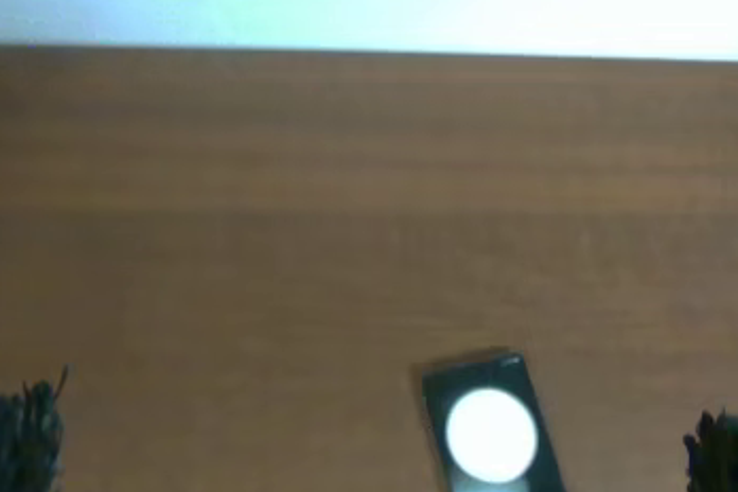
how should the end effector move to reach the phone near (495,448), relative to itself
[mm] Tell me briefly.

66 millimeters right, 251 millimeters down and 245 millimeters forward from the fingertips.

